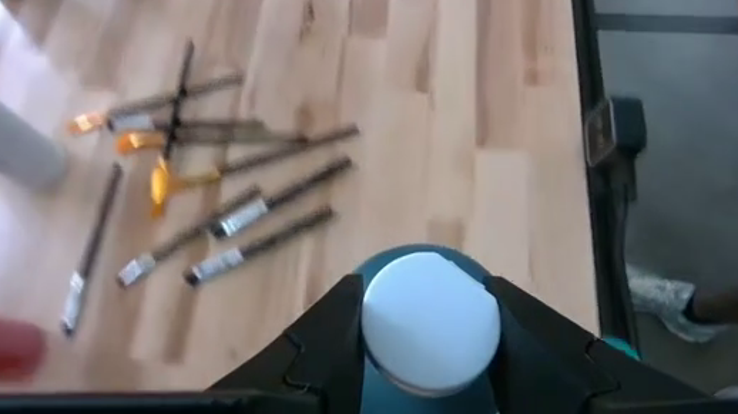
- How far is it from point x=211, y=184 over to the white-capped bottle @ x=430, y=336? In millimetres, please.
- 361 mm
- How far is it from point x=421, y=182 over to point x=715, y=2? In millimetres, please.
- 1685 mm
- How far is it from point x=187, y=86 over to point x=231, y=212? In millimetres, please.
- 147 mm
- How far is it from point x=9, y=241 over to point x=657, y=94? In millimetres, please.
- 1577 mm
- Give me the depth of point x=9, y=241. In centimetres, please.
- 40.5 cm
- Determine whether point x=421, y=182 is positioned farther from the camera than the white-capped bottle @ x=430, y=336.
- yes
